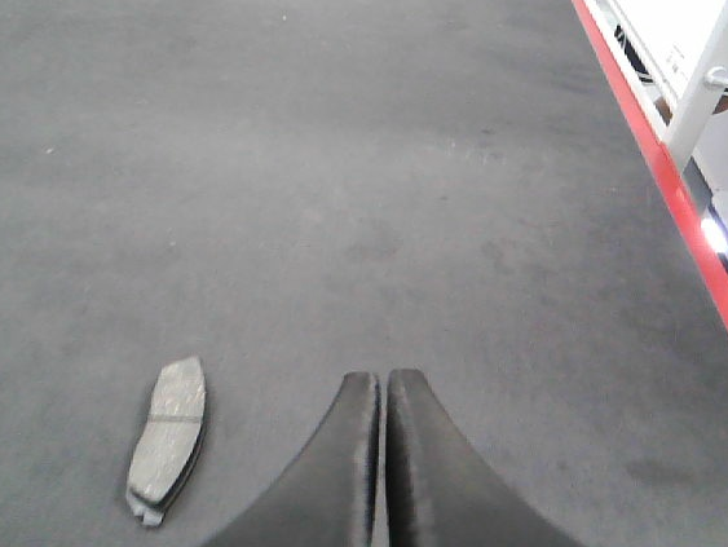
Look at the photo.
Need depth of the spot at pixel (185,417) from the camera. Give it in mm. 402
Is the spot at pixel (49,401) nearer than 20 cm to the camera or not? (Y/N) N
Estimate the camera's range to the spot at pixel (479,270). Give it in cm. 55
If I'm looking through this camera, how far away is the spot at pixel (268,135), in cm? 68
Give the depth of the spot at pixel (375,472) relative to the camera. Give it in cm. 10
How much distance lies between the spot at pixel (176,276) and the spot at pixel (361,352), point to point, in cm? 16
